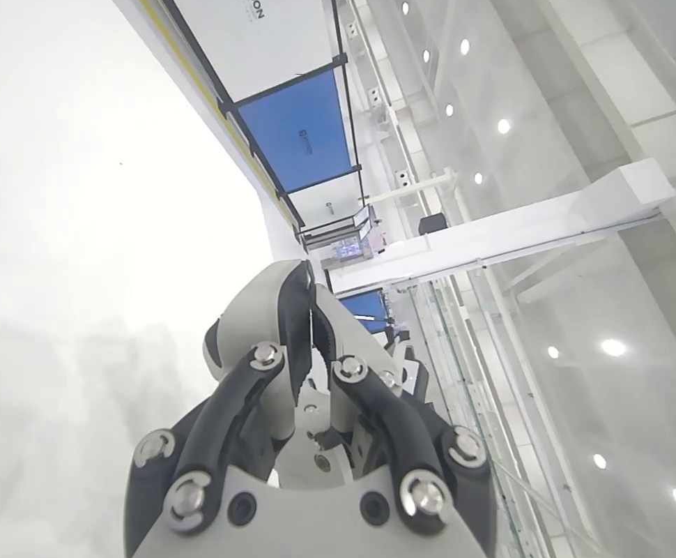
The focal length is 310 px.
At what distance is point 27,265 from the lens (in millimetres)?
159

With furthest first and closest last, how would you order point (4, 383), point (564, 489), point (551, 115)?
point (564, 489) > point (551, 115) > point (4, 383)

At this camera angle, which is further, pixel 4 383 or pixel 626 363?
pixel 626 363

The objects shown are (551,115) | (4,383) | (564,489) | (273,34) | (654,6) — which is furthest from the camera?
(564,489)

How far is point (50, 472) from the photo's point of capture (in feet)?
0.505

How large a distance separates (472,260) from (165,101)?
2.861 meters

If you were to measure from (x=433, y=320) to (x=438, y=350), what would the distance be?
1.475ft

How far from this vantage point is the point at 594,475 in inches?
149.48

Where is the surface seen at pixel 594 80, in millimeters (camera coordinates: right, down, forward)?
(1884, -1498, 2523)

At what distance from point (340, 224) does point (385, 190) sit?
4.853 ft

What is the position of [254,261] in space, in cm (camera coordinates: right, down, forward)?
(-16.9, -3.5, 59.4)

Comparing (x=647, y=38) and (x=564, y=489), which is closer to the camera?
(x=647, y=38)

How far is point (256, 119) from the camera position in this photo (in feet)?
6.458

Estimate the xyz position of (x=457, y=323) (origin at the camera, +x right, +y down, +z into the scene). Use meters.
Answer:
(1.735, 0.643, 4.935)

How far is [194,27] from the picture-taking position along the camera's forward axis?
141.9 centimetres

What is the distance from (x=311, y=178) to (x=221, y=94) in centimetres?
101.7

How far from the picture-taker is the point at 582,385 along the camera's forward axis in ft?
12.069

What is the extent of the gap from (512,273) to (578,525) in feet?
9.652

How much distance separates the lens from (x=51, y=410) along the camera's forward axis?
0.161m

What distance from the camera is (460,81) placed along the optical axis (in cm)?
396.9

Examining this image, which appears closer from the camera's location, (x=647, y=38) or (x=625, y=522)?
(x=647, y=38)

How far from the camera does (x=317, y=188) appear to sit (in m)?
2.816

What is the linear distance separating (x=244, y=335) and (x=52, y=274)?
0.166m
